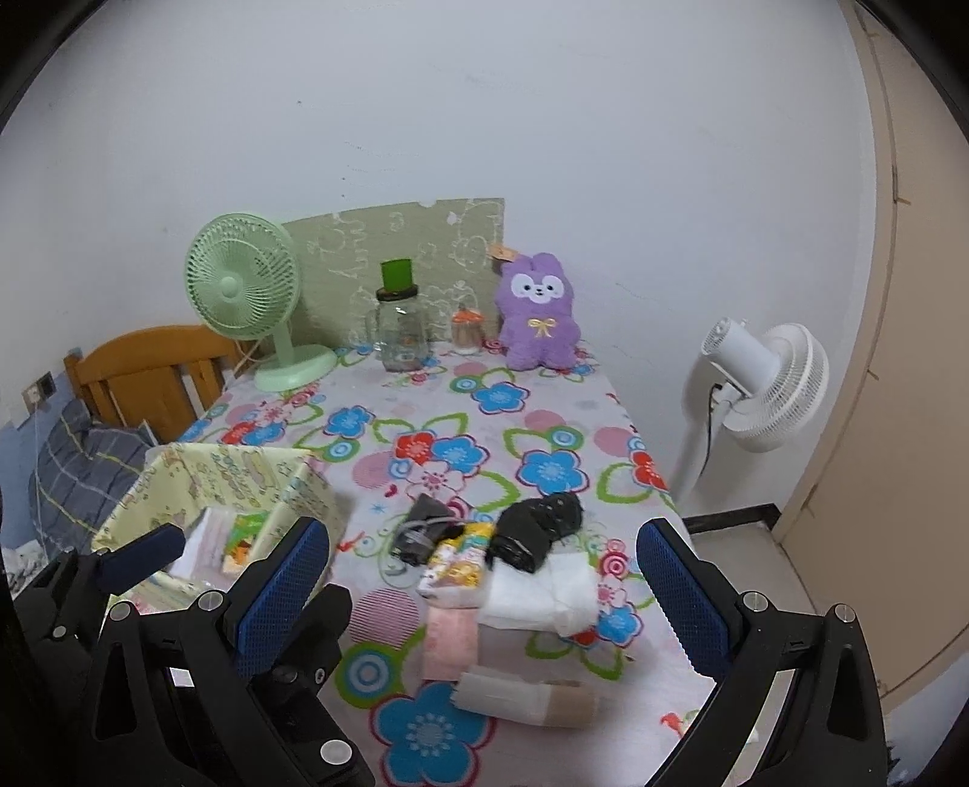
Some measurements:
After img = np.flipud(img), which side of the purple plush is the white floor fan on, right or left? right
Does moving the white floor fan rightward, as the camera sees it, eat into the gap between it and the purple plush? no
